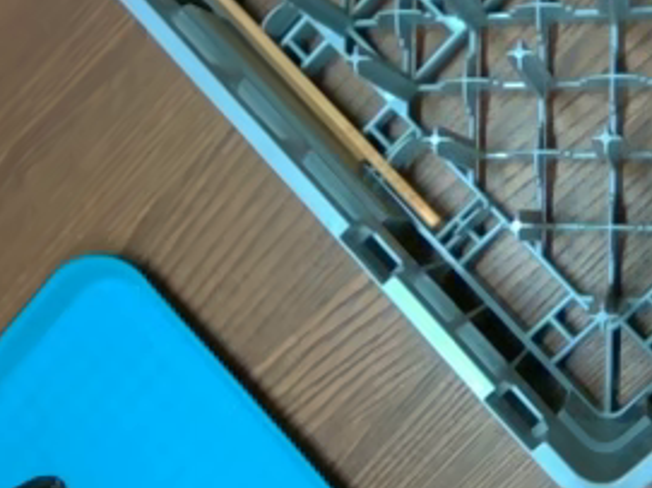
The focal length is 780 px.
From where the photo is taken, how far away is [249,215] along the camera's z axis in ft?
1.582

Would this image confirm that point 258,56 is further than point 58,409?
No

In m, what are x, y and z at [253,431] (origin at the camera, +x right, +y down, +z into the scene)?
(-0.041, 0.113, 0.482)

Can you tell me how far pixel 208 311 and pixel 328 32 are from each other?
18.3 cm

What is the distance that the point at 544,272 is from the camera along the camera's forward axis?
40.1 centimetres

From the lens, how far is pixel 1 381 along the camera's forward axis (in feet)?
1.811

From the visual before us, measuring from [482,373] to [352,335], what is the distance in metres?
0.142

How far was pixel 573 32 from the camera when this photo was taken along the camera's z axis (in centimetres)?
39.6

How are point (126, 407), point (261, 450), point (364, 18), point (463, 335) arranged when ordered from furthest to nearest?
point (126, 407)
point (261, 450)
point (364, 18)
point (463, 335)

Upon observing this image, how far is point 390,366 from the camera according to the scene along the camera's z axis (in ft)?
1.473

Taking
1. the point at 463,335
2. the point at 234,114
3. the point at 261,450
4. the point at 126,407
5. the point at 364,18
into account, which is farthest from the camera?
the point at 126,407

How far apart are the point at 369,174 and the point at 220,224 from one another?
0.114m

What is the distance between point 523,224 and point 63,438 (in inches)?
13.04

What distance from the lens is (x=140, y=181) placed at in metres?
0.511

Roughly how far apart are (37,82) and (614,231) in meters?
0.379

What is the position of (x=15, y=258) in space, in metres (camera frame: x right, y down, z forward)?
(-0.200, 0.009, 0.550)

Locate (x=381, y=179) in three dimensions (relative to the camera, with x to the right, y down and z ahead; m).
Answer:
(0.031, -0.035, 0.423)

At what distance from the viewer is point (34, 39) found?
1.768 feet

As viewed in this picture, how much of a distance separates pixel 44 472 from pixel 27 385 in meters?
0.058

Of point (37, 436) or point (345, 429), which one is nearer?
point (345, 429)

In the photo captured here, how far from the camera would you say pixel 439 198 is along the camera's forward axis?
1.388ft

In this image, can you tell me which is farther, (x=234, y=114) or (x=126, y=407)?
(x=126, y=407)

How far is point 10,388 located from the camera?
1.808 feet
